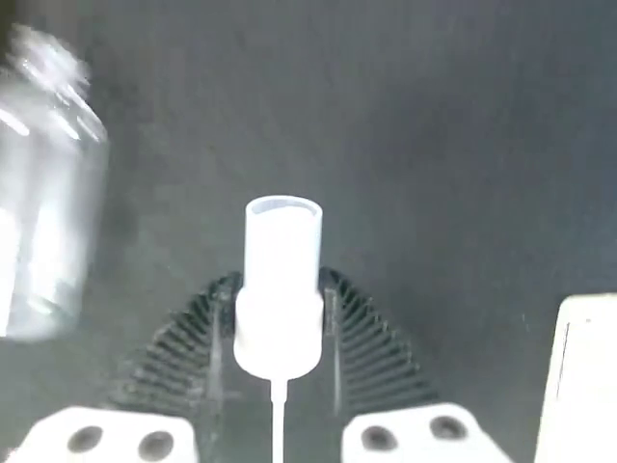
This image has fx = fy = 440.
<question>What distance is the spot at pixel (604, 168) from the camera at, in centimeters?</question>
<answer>Its depth is about 22 centimeters.</answer>
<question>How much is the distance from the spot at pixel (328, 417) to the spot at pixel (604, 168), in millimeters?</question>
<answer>Estimated: 189 millimeters.</answer>
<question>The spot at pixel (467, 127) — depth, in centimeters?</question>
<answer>Close to 21 centimeters.</answer>
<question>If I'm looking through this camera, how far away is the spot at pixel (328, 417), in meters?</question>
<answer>I'd say 0.23 meters.</answer>
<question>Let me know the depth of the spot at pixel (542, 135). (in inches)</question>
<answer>Close to 8 inches.</answer>
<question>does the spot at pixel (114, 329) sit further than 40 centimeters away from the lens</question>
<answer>no</answer>
